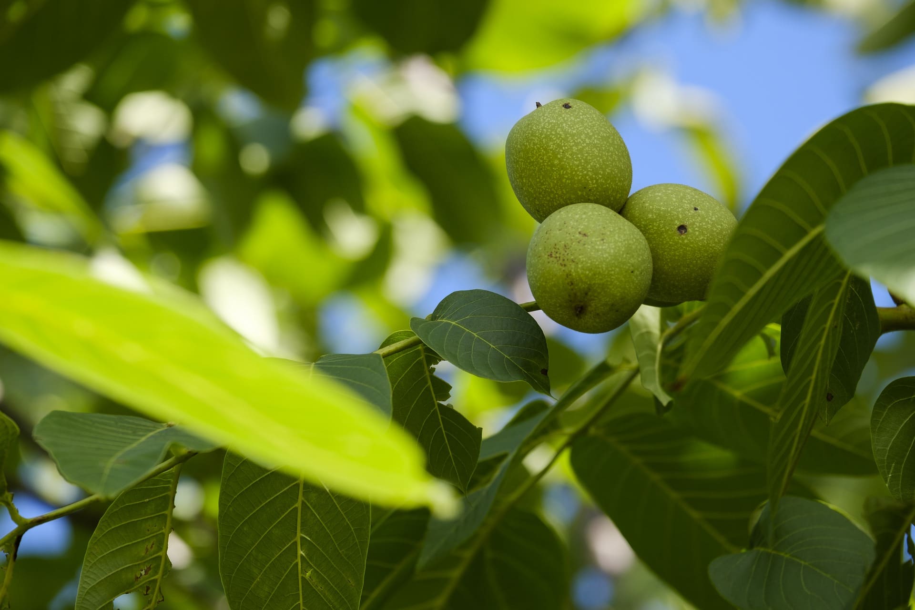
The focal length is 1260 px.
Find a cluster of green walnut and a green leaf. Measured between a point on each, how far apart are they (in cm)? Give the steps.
Cluster of green walnut: at (606, 222), depth ≈ 44.9 cm
Green leaf: at (805, 384), depth ≈ 44.3 cm
Gap in the image plane ≈ 9.0 cm
Depth gap = 44.9 − 44.3 = 0.6 cm
Total distance = √(gap in the image plane² + depth gap²) = √(9.0² + 0.6²) = 9.0 cm
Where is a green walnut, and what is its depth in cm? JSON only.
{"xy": [588, 268], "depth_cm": 43.6}
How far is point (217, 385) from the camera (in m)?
0.287
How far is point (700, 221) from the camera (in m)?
0.466
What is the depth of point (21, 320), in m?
0.299
